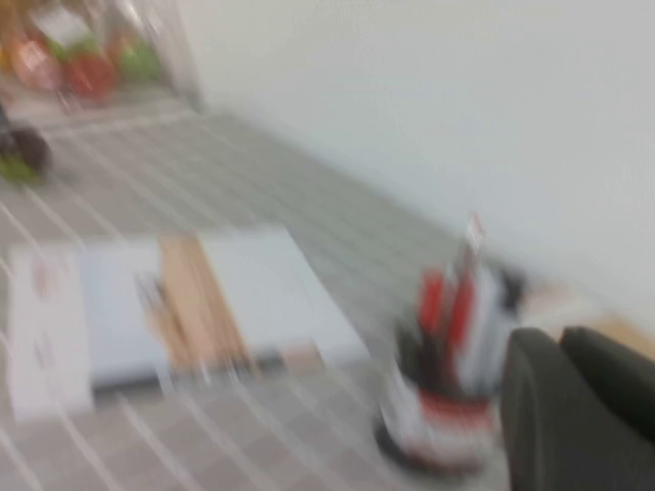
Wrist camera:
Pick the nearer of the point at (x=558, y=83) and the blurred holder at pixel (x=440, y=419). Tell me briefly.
Looks like the blurred holder at pixel (x=440, y=419).
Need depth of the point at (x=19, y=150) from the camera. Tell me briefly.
About 66.1 centimeters.
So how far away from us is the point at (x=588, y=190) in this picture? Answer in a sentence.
I'd estimate 53.5 centimeters.
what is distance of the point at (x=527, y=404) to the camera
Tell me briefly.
Roughly 9.1 centimeters from the viewpoint.
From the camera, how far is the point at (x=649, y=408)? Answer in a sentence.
Its depth is about 8.3 centimeters.
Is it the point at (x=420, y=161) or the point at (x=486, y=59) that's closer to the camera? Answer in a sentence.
It looks like the point at (x=486, y=59) is nearer.
